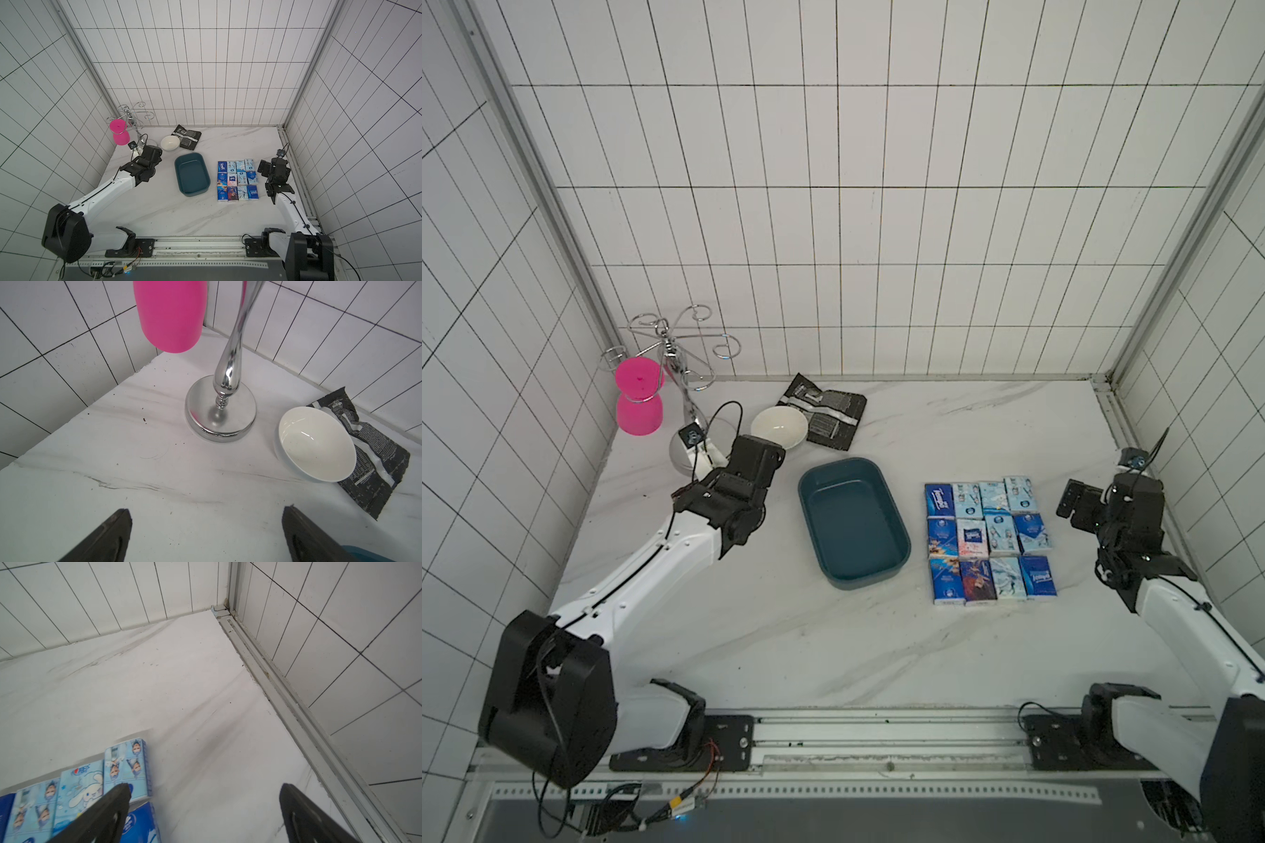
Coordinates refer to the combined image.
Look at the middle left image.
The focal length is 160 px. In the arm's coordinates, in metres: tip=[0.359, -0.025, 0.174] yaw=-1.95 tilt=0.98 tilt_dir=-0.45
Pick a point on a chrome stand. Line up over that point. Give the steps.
Chrome stand: pixel (220, 408)
Where the gripper would land: (190, 517)
Gap right in the image ≈ 0.053 m
Gap up in the image ≈ 0.173 m
Image right, in the arm's axes = (cos(yaw), sin(yaw)) = (cos(-1.95), sin(-1.95)) = (-0.370, -0.929)
Image up, in the arm's axes = (-sin(yaw), cos(yaw)) = (0.929, -0.370)
Move = gap right × image right + gap up × image up = 0.053 × (-0.370, -0.929) + 0.173 × (0.929, -0.370) = (0.141, -0.113) m
Goal = tip + move = (0.359, -0.025) + (0.141, -0.113) = (0.500, -0.138) m
Distance to move = √(0.141² + (-0.113)²) = 0.181 m
Lined up before moving (within 0.02 m)? 0.181 ≥ 0.02, so no
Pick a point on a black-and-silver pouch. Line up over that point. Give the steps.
Black-and-silver pouch: pixel (373, 453)
Where the gripper would land: (190, 517)
Gap right in the image ≈ 0.330 m
Gap up in the image ≈ 0.094 m
Image right, in the arm's axes = (cos(yaw), sin(yaw)) = (cos(-1.95), sin(-1.95)) = (-0.370, -0.929)
Image up, in the arm's axes = (-sin(yaw), cos(yaw)) = (0.929, -0.370)
Move = gap right × image right + gap up × image up = 0.330 × (-0.370, -0.929) + 0.094 × (0.929, -0.370) = (-0.035, -0.341) m
Goal = tip + move = (0.359, -0.025) + (-0.035, -0.341) = (0.324, -0.366) m
Distance to move = √((-0.035)² + (-0.341)²) = 0.343 m
Lined up before moving (within 0.02 m)? 0.343 ≥ 0.02, so no
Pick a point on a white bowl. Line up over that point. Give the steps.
White bowl: pixel (317, 444)
Where the gripper would land: (190, 517)
Gap right in the image ≈ 0.221 m
Gap up in the image ≈ 0.107 m
Image right, in the arm's axes = (cos(yaw), sin(yaw)) = (cos(-1.95), sin(-1.95)) = (-0.370, -0.929)
Image up, in the arm's axes = (-sin(yaw), cos(yaw)) = (0.929, -0.370)
Move = gap right × image right + gap up × image up = 0.221 × (-0.370, -0.929) + 0.107 × (0.929, -0.370) = (0.018, -0.245) m
Goal = tip + move = (0.359, -0.025) + (0.018, -0.245) = (0.377, -0.270) m
Distance to move = √(0.018² + (-0.245)²) = 0.246 m
Lined up before moving (within 0.02 m)? 0.246 ≥ 0.02, so no
